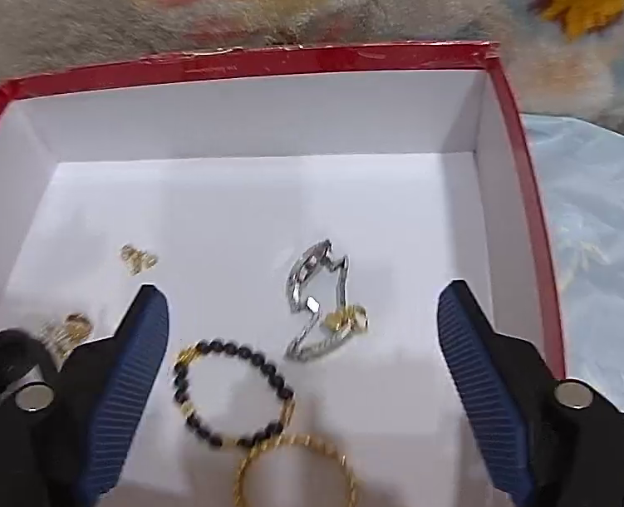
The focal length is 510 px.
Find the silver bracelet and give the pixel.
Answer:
[305, 278]

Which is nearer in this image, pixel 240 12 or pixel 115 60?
pixel 240 12

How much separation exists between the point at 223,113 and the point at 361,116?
0.086m

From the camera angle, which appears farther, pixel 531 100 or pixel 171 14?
pixel 531 100

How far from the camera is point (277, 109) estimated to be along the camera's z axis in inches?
11.90

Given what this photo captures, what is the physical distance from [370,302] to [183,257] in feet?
0.386

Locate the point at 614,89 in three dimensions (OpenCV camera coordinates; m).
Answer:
(0.199, -0.099, 0.282)

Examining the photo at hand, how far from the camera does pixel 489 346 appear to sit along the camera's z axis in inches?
3.69

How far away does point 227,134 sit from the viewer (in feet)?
1.069

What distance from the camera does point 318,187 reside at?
0.324 m

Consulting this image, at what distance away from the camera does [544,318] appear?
7.21 inches

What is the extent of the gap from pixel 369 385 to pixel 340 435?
30 mm

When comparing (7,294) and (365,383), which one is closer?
(365,383)

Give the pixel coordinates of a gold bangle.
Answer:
(342,465)

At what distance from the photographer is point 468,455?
0.234 meters

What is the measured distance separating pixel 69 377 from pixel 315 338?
7.73 inches

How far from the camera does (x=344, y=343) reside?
0.272 meters

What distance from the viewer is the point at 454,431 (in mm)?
241

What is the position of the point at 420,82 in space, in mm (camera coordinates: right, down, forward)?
(61, -94, 273)

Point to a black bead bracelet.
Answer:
[255, 361]
